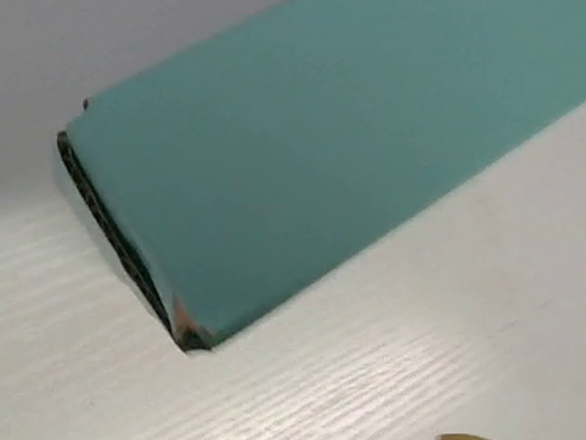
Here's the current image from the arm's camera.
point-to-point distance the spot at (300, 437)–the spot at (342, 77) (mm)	158
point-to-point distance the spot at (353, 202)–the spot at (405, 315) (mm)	150
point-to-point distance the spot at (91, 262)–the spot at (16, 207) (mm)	28
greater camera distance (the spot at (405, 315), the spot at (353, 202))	spot at (405, 315)
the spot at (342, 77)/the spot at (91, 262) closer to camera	spot at (342, 77)
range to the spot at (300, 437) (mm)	221
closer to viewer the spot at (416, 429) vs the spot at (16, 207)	spot at (16, 207)
